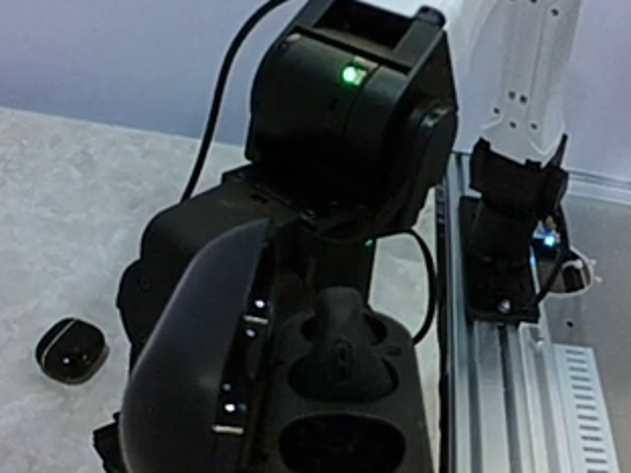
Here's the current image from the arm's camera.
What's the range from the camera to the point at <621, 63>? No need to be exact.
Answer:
Around 75 centimeters.
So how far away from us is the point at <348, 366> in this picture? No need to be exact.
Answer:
Roughly 9 centimeters.
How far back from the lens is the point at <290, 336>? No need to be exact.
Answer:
It's about 10 centimeters away.
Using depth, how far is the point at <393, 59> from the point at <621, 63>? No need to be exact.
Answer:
Straight line: 61 centimeters.
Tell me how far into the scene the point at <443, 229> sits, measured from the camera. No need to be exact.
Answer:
I'd say 72 centimeters.
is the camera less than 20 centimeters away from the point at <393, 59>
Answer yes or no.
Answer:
No
